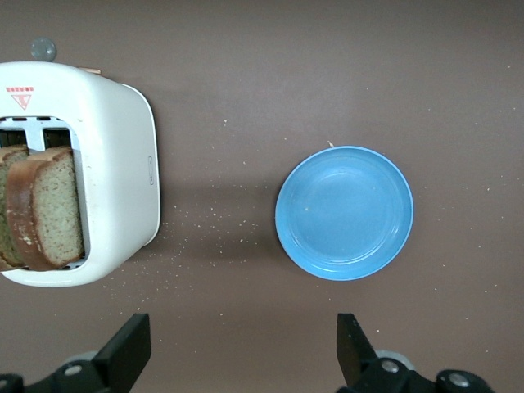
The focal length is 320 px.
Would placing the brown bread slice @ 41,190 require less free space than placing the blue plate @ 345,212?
Yes

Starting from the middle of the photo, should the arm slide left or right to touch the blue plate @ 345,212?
Right

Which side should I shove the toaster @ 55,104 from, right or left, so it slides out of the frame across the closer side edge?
Right

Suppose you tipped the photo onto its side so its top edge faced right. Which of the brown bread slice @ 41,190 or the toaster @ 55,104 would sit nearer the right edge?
The toaster

